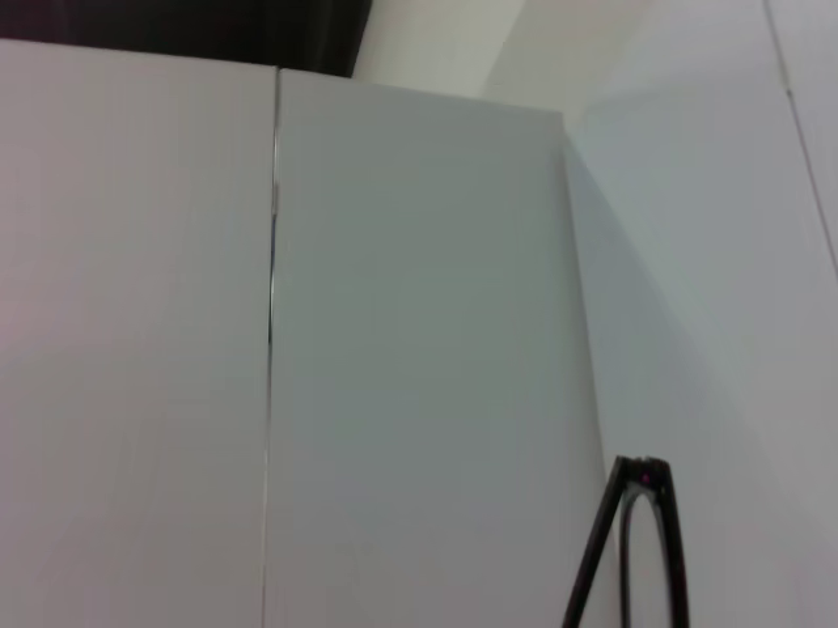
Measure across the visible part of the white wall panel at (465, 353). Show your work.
Physical size ≈ 36.3 cm
Edge pixels: (272, 350), (588, 356)
Size in the image = √((588 − 272)² + (356 − 350)²) = 316 px
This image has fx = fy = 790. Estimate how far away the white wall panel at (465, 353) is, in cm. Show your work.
Distance = focal length × physical size ÷ size in the image = 790 × 36.3 ÷ 316 = 90.7 cm
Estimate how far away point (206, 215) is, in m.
0.82
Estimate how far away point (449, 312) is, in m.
0.89
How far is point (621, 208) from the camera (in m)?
0.85
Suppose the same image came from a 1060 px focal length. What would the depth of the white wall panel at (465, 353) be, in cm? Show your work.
Distance = focal length × physical size ÷ size in the image = 1060 × 36.3 ÷ 316 = 121.8 cm
